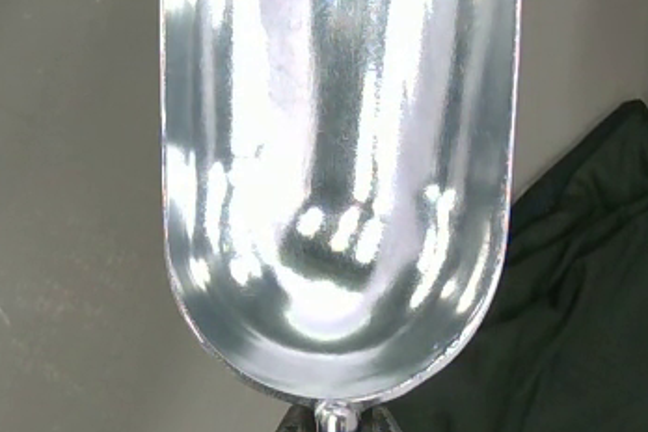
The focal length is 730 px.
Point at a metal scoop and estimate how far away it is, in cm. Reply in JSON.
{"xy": [339, 6], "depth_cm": 11.8}
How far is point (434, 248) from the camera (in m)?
0.129
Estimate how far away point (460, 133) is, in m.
0.126
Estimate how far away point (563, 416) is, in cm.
37.2
